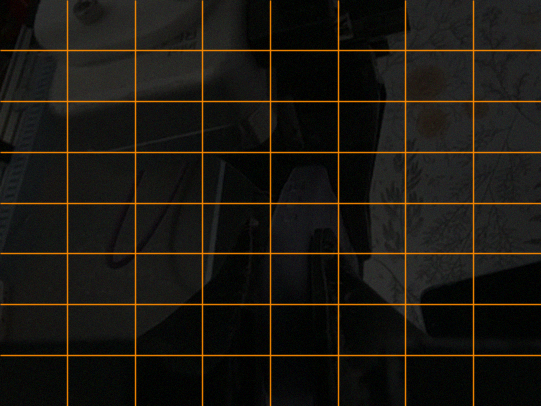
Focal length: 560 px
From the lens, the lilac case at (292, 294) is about 0.125 m away.
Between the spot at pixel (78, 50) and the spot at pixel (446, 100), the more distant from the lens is the spot at pixel (446, 100).
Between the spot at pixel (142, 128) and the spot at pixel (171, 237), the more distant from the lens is the spot at pixel (171, 237).
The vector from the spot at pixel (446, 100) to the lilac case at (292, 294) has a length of 0.404 m.
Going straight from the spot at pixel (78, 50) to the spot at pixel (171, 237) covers 0.493 m.
